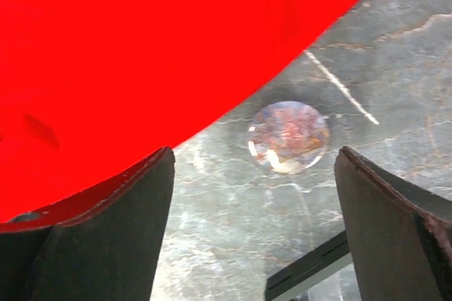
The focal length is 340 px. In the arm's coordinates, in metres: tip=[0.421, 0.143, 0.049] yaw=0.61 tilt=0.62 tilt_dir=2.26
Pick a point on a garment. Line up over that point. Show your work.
Garment: at (102, 26)
Spot straight below the gripper: (258, 127)
Error right in the image ≈ -0.080 m
Error up in the image ≈ 0.055 m
Image right, in the arm's axes = (cos(yaw), sin(yaw)) = (cos(0.61), sin(0.61)) = (0.820, 0.573)
Image up, in the arm's axes = (-sin(yaw), cos(yaw)) = (-0.573, 0.820)
Move = error right × image right + error up × image up = -0.080 × (0.820, 0.573) + 0.055 × (-0.573, 0.820) = (-0.097, -0.001) m
New position = tip + move = (0.421, 0.143) + (-0.097, -0.001) = (0.324, 0.142) m
Length of the move = √((-0.097)² + (-0.001)²) = 0.097 m
Lined up to begin with (within 0.02 m)? 0.097 ≥ 0.02, so no
